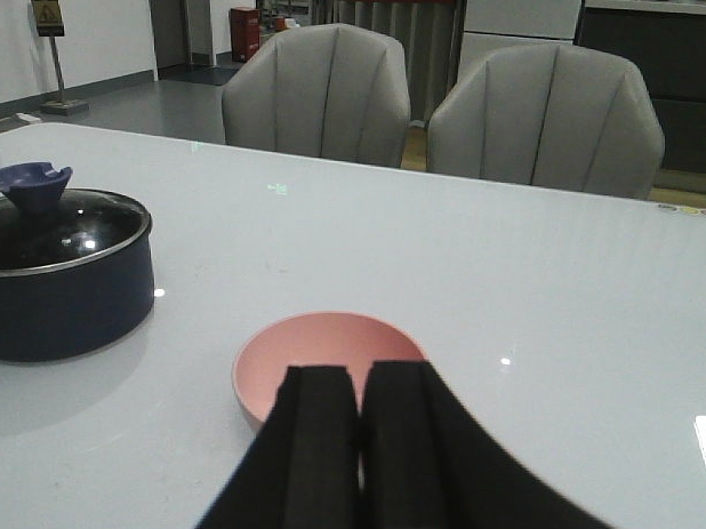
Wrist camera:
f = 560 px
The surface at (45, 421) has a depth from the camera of 41.1 centimetres.
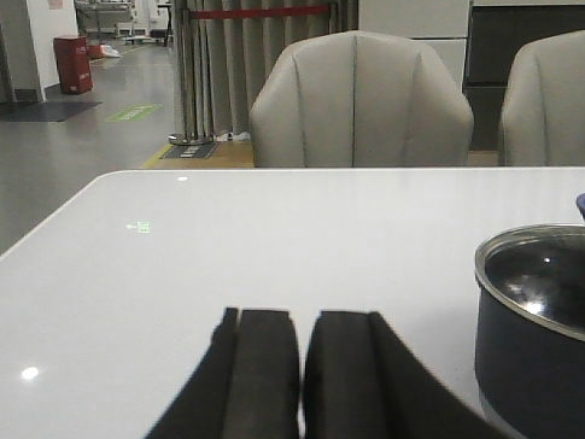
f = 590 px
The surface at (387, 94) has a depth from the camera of 130.0 centimetres.
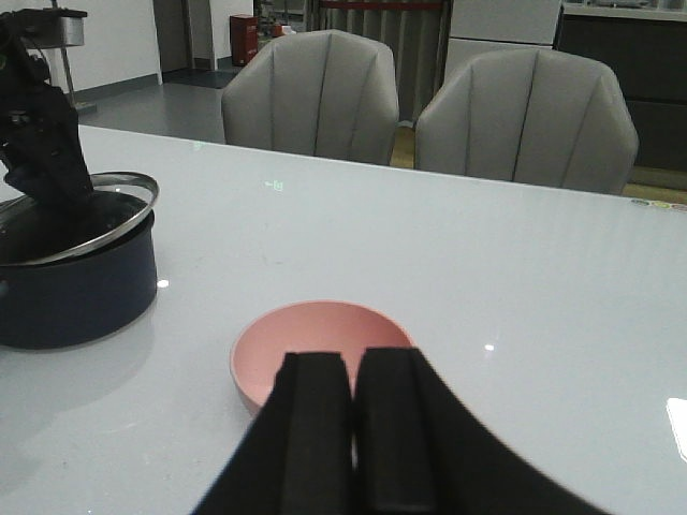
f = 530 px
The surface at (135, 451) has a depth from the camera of 37.2 centimetres.
